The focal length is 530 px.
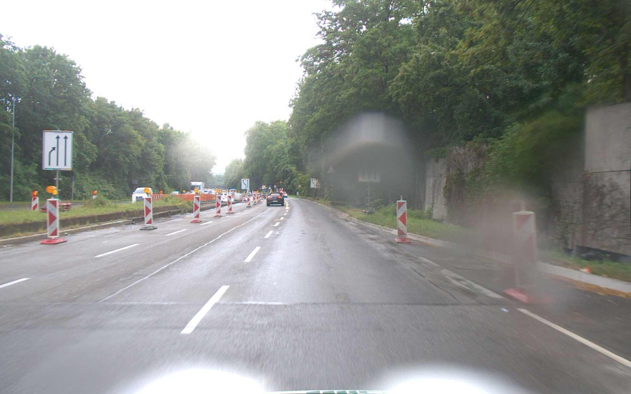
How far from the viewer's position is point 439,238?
1575 centimetres

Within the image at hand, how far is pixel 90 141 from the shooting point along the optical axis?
7359 centimetres

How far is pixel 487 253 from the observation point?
1267cm

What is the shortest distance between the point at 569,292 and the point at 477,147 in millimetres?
18229

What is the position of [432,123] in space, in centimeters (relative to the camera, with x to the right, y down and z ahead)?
(803, -485, 3820)

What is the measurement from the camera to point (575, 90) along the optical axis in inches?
855

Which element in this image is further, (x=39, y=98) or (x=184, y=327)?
(x=39, y=98)

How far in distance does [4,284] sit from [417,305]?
266 inches

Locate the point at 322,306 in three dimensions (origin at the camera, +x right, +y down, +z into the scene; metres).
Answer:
(0.03, 1.46, 7.23)

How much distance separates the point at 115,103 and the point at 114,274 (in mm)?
76490

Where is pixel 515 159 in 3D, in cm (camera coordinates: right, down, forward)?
(822, -140, 2241)

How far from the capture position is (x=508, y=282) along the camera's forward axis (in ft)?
30.5

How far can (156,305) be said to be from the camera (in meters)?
7.22

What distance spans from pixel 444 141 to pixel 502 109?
5.58m

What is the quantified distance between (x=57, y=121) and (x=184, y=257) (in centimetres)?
5175

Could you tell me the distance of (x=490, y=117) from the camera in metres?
28.0

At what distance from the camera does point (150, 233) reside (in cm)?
1942

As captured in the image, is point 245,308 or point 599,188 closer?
point 245,308

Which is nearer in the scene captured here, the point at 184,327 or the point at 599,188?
the point at 184,327

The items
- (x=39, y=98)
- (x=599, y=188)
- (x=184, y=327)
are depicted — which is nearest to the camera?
(x=184, y=327)

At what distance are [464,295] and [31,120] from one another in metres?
54.7

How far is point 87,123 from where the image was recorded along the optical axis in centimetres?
6706

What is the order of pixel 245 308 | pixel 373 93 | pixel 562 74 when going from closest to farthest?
pixel 245 308, pixel 562 74, pixel 373 93
